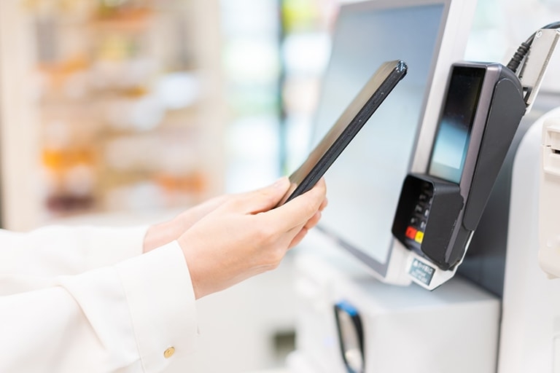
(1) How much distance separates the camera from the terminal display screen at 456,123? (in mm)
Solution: 819 millimetres
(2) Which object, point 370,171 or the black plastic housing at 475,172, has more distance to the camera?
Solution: point 370,171
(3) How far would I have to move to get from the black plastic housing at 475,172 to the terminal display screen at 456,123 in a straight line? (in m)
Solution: 0.047 metres
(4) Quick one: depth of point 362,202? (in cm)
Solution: 95.5 centimetres
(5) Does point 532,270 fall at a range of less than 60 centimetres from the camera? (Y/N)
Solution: N
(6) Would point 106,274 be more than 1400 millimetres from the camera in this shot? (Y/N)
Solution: N
